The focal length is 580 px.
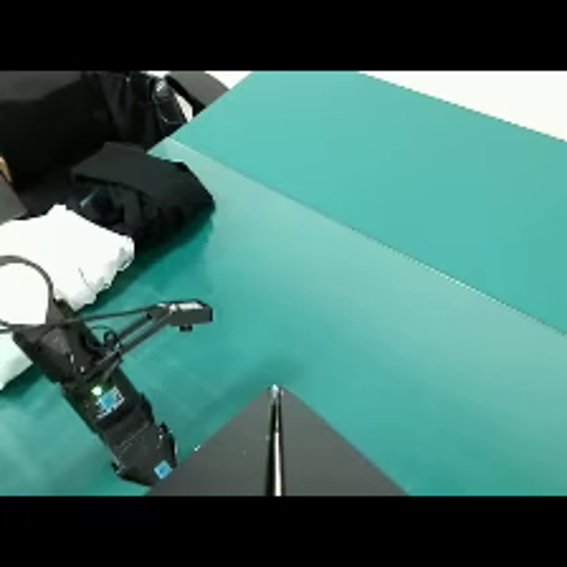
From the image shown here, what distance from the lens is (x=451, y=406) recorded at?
61.9 centimetres

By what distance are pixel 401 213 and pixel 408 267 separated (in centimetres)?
9.5

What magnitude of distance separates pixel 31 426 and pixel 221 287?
0.292 m

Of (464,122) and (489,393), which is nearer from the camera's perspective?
(489,393)

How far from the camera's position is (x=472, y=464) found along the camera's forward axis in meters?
0.579

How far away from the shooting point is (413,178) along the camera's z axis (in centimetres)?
82.5

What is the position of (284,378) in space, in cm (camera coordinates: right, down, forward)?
(4.5, 7.4, 67.4)

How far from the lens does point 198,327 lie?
0.740 meters

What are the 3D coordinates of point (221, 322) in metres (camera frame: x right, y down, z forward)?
(-0.031, 0.010, 0.738)

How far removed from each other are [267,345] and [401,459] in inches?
8.10

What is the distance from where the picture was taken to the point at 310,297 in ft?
2.412

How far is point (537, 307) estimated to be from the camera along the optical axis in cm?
66.5

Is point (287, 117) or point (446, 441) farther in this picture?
point (287, 117)

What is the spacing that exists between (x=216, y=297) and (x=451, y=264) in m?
0.301

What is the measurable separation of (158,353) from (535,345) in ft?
1.435

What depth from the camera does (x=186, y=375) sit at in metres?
0.702

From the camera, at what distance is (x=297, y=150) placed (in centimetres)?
90.7

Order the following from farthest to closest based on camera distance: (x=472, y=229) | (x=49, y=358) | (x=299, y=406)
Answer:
(x=472, y=229), (x=49, y=358), (x=299, y=406)

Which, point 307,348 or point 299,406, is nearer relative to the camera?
point 299,406

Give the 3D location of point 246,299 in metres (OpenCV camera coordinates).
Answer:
(0.001, -0.020, 0.752)

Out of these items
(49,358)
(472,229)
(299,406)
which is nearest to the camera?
(299,406)

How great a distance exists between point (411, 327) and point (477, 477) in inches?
7.34

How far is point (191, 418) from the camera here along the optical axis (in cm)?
66.7
